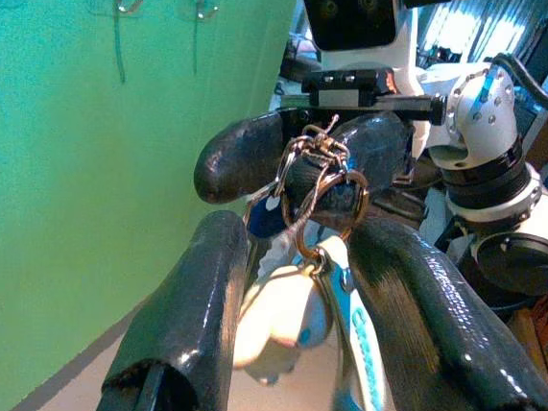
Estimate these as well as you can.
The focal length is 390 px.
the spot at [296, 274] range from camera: 10.6 cm
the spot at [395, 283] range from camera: 7.5 cm
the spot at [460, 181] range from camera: 25.8 cm
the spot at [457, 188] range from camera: 26.4 cm
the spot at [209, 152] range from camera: 12.7 cm
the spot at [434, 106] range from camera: 15.7 cm
